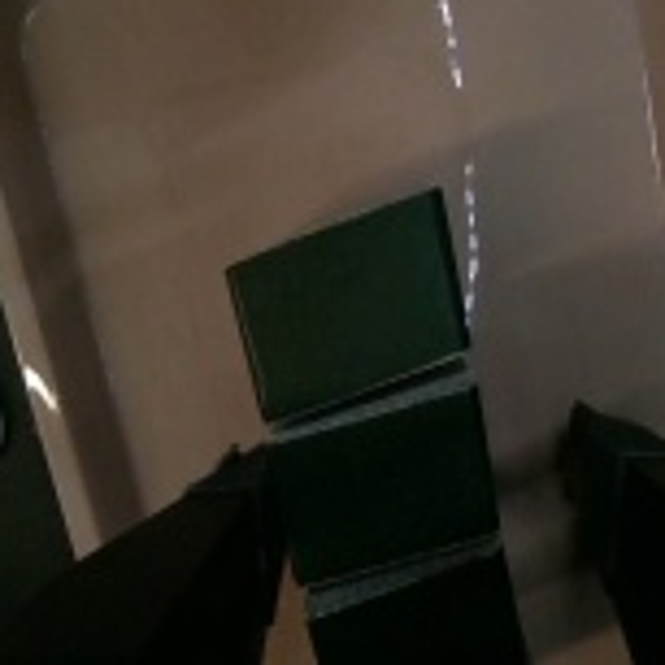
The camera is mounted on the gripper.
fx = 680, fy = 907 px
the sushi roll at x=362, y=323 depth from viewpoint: 122 mm.
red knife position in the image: Not in the image.
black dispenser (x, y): Can't see any black dispenser.
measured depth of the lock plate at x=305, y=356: Lock plate not visible.
